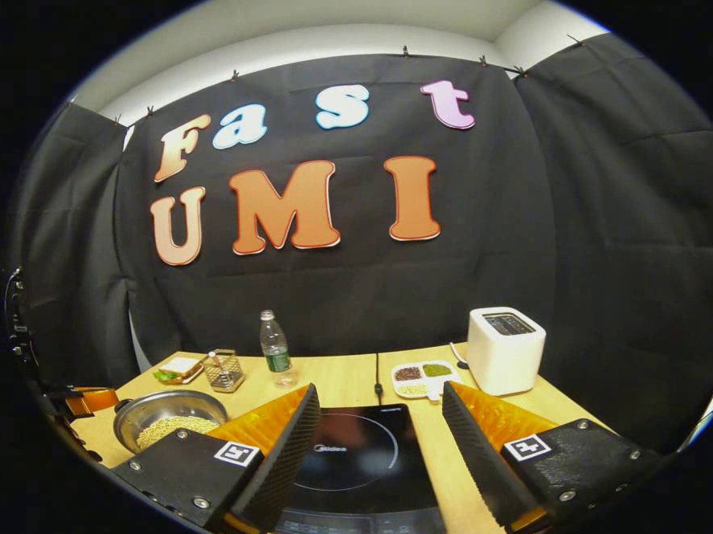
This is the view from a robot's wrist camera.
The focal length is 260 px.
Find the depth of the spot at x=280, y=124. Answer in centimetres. 77.1 cm
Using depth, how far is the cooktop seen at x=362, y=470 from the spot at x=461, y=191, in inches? 33.5 in
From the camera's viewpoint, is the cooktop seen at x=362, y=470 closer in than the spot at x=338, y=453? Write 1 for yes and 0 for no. 1
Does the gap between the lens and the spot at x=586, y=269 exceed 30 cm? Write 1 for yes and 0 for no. 1
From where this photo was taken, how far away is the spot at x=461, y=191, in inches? 29.7 in
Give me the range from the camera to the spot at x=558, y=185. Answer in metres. 0.703 m
